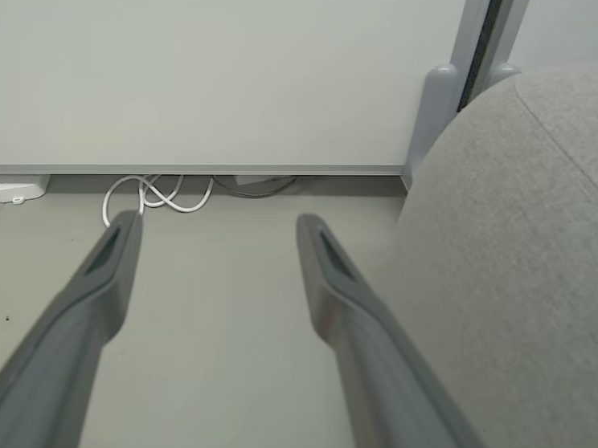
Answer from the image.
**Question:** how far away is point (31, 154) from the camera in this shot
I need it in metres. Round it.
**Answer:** 0.61 metres

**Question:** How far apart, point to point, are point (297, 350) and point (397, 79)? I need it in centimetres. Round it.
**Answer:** 39 centimetres

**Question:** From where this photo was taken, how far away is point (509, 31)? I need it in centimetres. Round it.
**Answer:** 53 centimetres

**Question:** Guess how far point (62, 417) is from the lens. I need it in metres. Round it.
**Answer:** 0.06 metres

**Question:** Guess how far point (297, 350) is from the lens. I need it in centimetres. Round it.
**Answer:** 50 centimetres

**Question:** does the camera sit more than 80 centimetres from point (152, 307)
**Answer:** no

